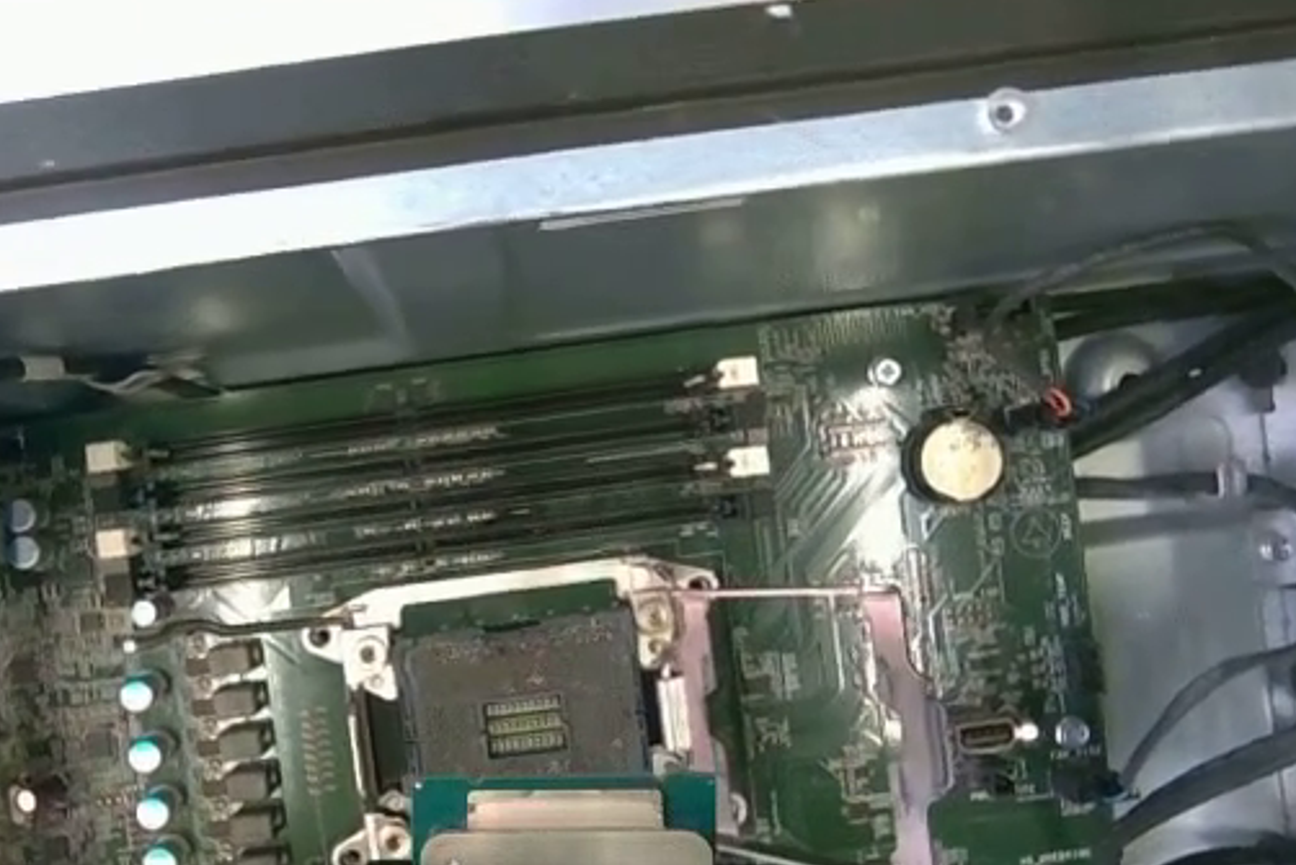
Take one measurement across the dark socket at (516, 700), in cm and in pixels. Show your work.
Actual size ≈ 5.8 cm
Edges: (405, 713), (641, 687)
Size in pixels = √((641 - 405)² + (713 - 687)²) = 237 px
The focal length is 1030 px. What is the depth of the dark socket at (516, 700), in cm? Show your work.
Distance = focal length × actual size / size in pixels = 1030 × 5.8 / 237 = 25.2 cm
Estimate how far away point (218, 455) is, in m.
0.253
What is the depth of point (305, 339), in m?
0.219
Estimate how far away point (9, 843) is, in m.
0.256
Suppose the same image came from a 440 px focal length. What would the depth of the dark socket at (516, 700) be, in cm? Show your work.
Distance = focal length × actual size / size in pixels = 440 × 5.8 / 237 = 10.8 cm
